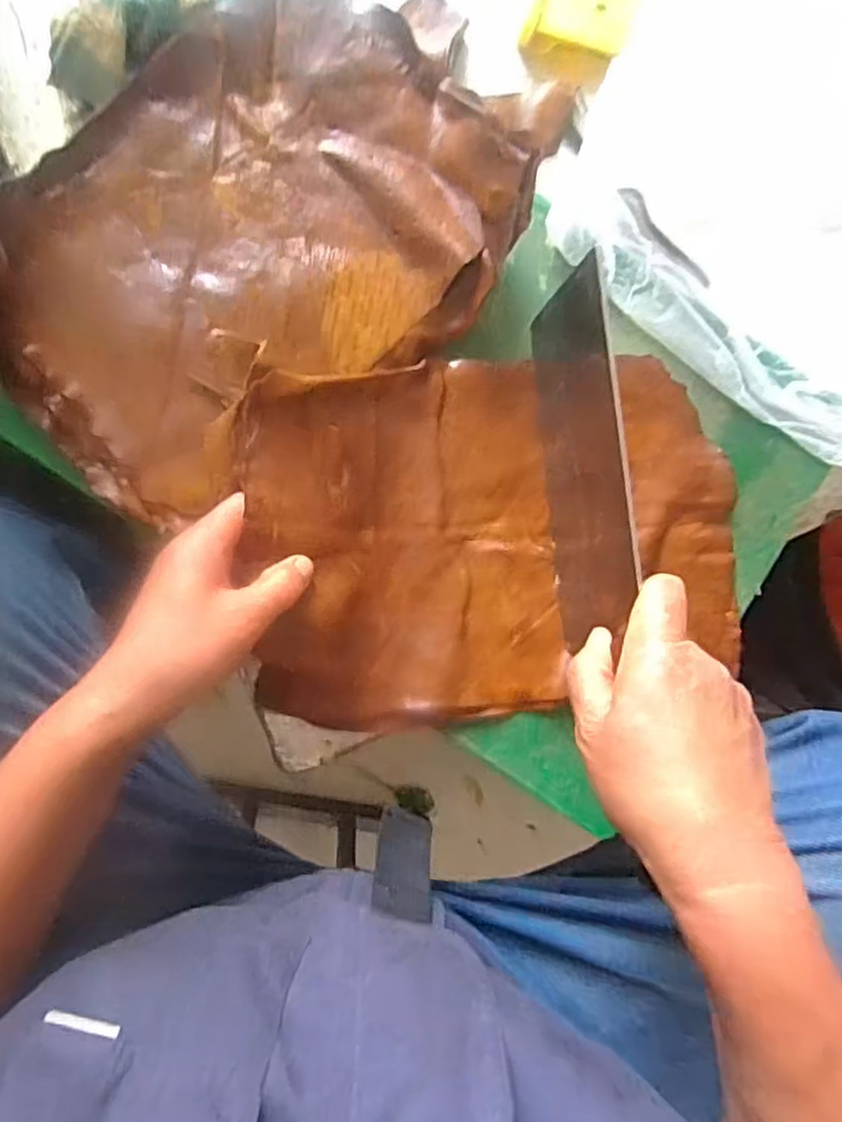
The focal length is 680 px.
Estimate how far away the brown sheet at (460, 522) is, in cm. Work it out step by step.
Edges: (243, 544), (732, 544)
True span ≈ 29.2 cm
Apparent span = 732 − 243 = 489 px
Depth = focal length × true span ÷ apparent span = 680 × 29.2 ÷ 489 = 40.6 cm
